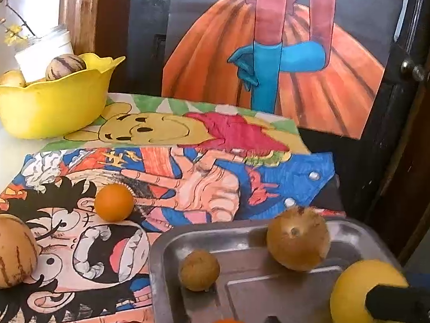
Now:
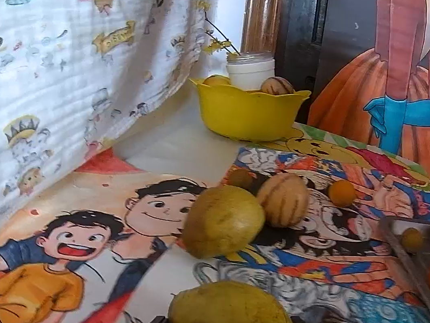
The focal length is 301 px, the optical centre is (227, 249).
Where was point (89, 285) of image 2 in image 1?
out of view
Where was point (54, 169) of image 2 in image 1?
out of view
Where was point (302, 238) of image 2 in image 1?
[30, 299]
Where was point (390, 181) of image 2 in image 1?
[211, 160]
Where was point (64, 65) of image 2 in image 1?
out of view
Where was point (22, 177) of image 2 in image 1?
out of view
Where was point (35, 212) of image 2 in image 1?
out of view
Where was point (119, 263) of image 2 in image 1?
out of view
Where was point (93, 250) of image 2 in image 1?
out of view
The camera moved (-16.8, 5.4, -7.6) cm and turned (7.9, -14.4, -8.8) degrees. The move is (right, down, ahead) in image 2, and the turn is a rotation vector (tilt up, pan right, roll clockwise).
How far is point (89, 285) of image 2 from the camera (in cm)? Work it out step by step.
Match in image 1: out of view, so can't triangulate
Depth ≈ 19.8 cm
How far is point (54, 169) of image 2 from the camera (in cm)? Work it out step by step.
Match in image 1: out of view, so can't triangulate
Depth ≈ 22.8 cm
